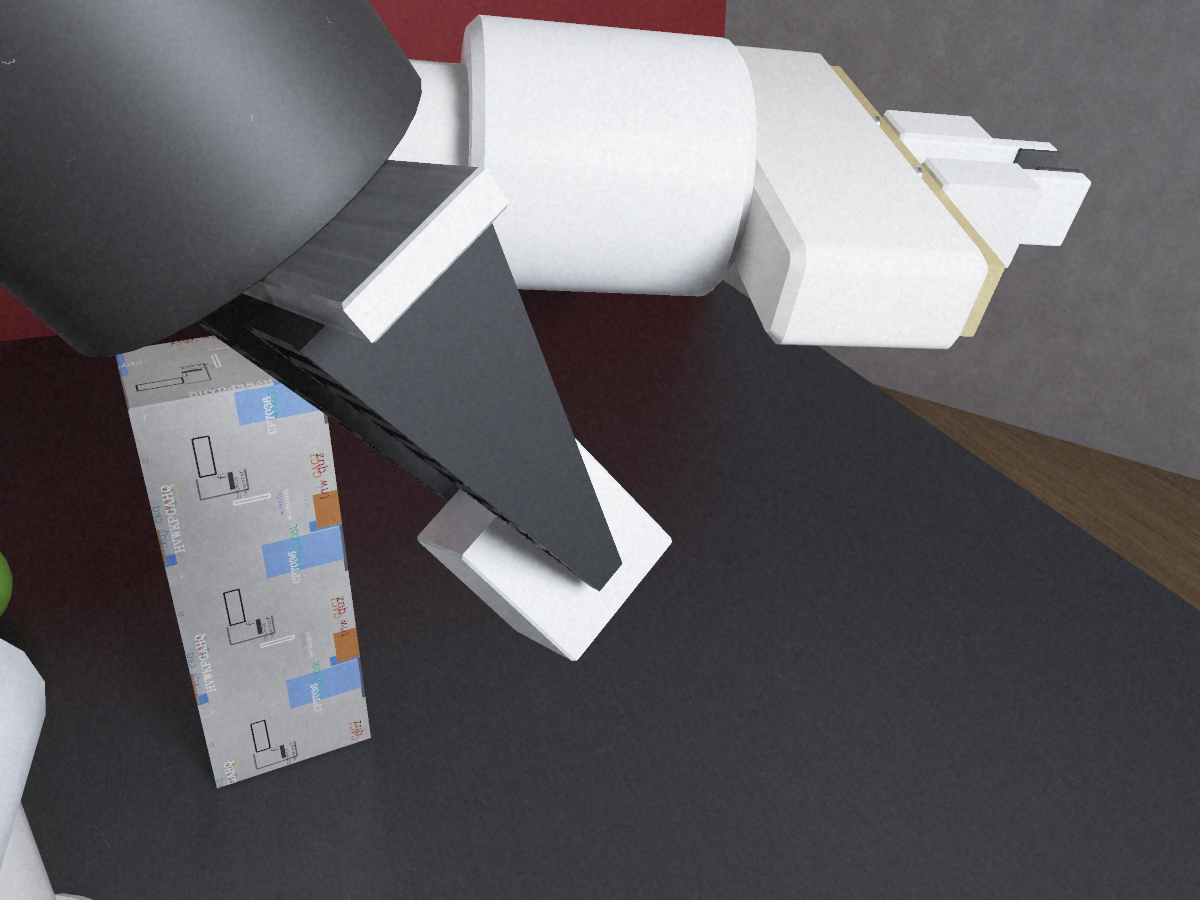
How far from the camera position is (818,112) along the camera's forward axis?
30.4 centimetres

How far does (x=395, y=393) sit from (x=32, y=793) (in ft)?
1.449

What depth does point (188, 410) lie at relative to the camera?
39.2cm

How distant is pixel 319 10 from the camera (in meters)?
0.124

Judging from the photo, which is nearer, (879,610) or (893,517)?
(879,610)

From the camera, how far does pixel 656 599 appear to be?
60.4 cm

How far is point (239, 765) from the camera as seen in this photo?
1.548 feet

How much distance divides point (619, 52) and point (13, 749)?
0.875 feet

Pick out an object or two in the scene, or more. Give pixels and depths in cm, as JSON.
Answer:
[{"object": "box", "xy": [249, 553], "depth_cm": 42.9}]

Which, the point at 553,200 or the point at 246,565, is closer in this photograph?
the point at 553,200

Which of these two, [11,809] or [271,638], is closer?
[11,809]

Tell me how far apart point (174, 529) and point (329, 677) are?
0.356ft

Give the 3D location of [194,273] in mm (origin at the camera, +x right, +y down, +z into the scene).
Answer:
(-49, -21, 123)

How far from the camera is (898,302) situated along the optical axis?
250mm

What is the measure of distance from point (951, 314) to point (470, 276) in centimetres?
16.0

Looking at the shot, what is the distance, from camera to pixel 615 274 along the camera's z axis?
0.910 feet

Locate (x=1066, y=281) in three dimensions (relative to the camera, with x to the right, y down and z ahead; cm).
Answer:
(106.4, -38.4, 231.8)

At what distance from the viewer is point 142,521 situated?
681 millimetres
